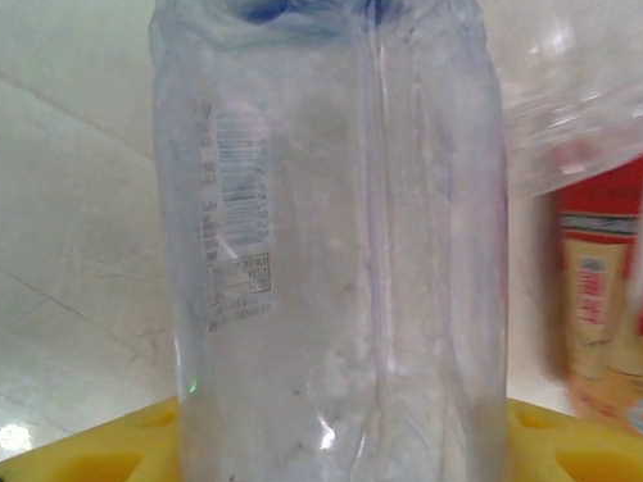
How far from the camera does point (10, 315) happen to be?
0.111 metres

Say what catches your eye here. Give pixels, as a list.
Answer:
- clear bottle [338,244]

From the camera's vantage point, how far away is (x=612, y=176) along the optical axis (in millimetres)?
131

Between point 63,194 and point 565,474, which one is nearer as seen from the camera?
point 565,474

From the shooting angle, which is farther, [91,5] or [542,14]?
[542,14]

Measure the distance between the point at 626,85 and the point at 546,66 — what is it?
38 millimetres

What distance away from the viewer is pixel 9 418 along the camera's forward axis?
0.113 meters

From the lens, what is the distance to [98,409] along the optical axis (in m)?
0.119

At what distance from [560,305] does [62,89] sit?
0.159 meters

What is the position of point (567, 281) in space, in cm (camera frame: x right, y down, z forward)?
(7.6, 1.2, 15.1)

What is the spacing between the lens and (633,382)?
13.1cm

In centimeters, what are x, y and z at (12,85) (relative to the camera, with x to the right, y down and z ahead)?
(-6.5, -3.3, 10.8)

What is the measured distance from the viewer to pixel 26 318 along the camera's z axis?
0.368ft

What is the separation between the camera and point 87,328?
117 mm

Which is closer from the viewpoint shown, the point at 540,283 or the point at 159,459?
the point at 159,459

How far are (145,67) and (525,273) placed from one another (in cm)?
12.7

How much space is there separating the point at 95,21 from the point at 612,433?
127 millimetres

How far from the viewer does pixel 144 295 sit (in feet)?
0.395
